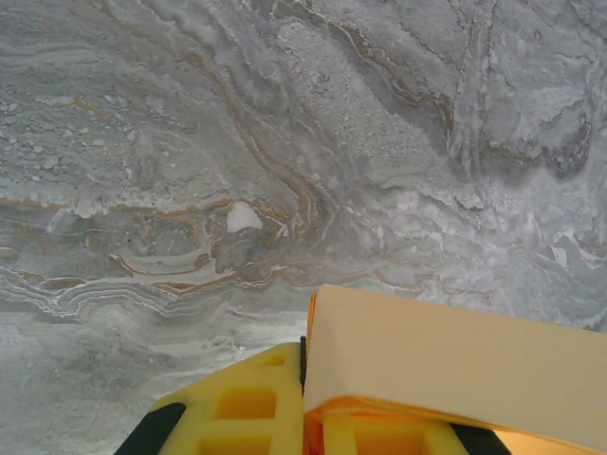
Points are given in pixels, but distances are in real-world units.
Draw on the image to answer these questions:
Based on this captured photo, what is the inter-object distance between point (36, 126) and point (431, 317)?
18.6 centimetres

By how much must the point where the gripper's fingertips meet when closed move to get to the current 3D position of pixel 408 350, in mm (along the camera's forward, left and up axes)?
(-25, -17, 13)

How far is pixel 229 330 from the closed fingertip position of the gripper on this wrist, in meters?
0.130

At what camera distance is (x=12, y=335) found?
0.162 metres

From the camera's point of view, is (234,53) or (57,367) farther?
(234,53)

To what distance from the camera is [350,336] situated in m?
0.071

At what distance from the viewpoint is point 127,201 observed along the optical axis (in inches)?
7.33

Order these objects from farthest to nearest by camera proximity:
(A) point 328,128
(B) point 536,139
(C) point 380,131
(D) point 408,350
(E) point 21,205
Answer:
(B) point 536,139, (C) point 380,131, (A) point 328,128, (E) point 21,205, (D) point 408,350

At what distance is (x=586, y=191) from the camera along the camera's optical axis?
1.420ft

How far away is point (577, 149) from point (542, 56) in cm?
11.5

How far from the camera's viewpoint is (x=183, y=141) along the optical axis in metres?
0.200

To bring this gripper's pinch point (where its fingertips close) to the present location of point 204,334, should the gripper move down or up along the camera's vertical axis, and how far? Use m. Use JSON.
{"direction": "down", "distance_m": 0.024}

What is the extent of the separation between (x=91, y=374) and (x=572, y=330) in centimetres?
19.5

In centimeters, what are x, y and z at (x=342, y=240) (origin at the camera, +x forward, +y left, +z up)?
(25.4, -2.4, -0.8)

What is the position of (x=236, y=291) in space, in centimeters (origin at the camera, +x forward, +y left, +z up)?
(21.5, 4.1, -3.7)

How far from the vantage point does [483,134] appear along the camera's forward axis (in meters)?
0.334

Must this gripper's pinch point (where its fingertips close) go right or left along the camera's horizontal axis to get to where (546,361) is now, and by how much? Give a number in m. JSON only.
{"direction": "right", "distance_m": 0.043}

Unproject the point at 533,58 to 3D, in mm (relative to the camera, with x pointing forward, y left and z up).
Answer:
(379, -232, 175)

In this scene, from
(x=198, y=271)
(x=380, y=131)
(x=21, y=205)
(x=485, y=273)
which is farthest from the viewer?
(x=485, y=273)

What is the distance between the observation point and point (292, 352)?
0.085m

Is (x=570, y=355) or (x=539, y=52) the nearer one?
(x=570, y=355)

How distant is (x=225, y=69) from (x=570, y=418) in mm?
216

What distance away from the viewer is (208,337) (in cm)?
20.6

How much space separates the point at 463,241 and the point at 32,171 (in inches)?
11.84

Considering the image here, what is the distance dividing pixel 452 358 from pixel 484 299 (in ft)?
0.981

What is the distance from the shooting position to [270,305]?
22.6 cm

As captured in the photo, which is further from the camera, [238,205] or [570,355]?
[238,205]
